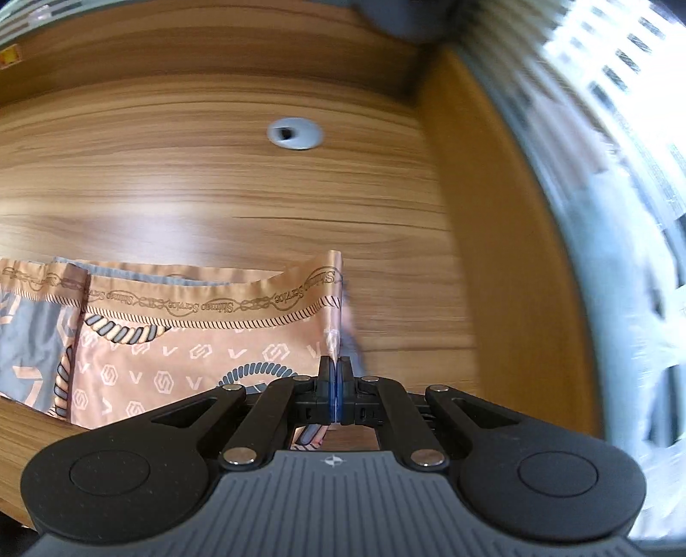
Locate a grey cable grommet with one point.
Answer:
[295,133]

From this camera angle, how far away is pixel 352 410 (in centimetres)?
9.2

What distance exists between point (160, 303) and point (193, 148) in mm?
178

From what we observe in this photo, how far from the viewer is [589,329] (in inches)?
6.67

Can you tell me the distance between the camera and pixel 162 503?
0.135 feet

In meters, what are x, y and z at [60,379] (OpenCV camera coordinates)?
(-0.219, 0.072, 0.184)

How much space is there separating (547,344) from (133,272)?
345 millimetres

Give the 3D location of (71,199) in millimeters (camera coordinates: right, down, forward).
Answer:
(-272, -97, 245)

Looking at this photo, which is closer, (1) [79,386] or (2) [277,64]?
(1) [79,386]

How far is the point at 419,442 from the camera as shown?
6.1 centimetres

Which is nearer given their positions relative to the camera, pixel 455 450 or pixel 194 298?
pixel 455 450

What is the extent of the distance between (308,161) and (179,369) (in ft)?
0.784

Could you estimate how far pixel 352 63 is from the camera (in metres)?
0.379

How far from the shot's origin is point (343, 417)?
0.305 ft

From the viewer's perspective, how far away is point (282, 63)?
0.376 meters

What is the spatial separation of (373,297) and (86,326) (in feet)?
0.822

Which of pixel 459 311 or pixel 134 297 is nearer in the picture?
pixel 134 297

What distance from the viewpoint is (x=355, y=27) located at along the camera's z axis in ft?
1.074
